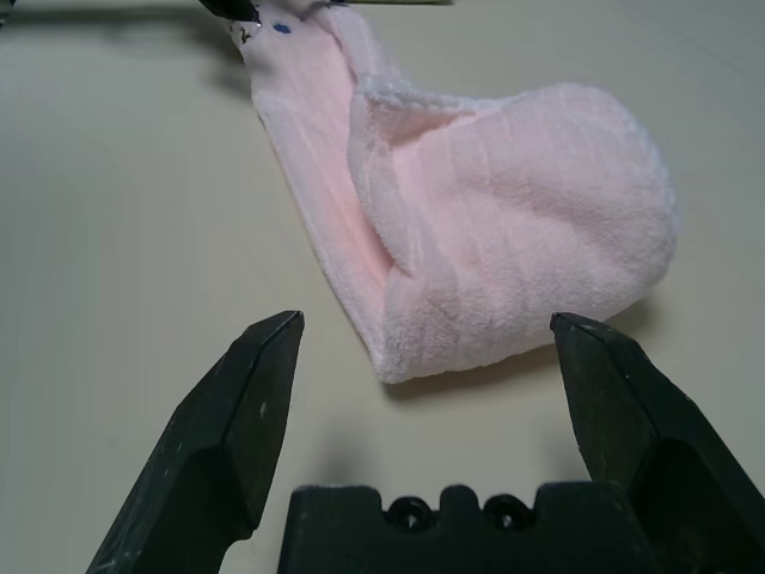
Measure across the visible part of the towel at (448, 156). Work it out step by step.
Real size ≈ 14.0 cm
Edges: (303, 216), (604, 92)
Size in the image = sqrt((604 - 303)^2 + (216 - 92)^2) = 326 px
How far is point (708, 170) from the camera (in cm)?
29.1
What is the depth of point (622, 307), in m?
0.180
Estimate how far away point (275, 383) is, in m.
0.100
